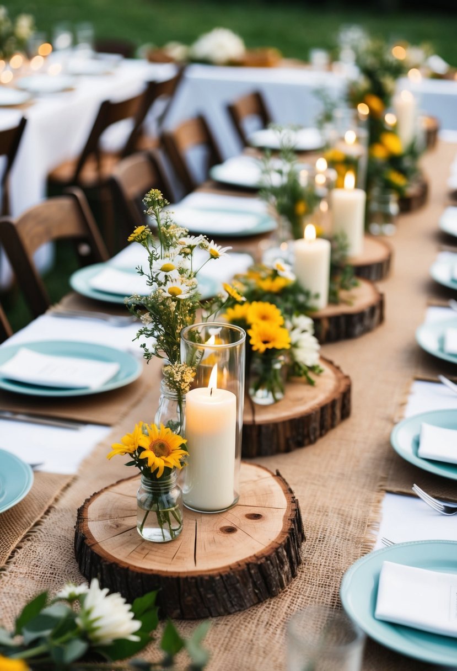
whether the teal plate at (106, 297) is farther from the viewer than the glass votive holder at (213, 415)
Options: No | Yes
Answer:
Yes
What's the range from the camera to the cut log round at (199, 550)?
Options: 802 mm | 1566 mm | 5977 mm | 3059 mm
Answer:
1566 mm
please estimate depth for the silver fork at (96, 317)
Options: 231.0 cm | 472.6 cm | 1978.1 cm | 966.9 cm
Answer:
231.0 cm
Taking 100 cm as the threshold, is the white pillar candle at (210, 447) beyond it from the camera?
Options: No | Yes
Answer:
Yes
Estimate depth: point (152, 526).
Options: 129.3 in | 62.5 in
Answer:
62.5 in
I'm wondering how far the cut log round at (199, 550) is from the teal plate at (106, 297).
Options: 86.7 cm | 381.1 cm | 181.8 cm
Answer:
86.7 cm
